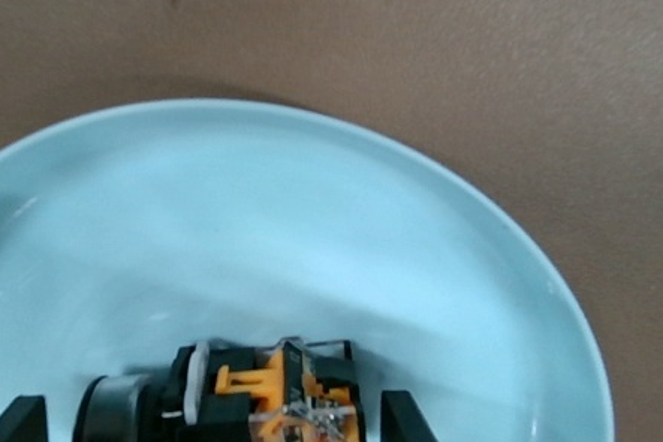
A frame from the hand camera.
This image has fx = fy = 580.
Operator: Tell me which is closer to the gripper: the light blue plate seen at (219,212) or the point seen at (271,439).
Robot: The point seen at (271,439).
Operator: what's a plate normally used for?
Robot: serving or holding food
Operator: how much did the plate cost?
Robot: can't tell from the photo
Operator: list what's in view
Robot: light blue plate, black and orange mechanical part, black gripper tips, brown surface
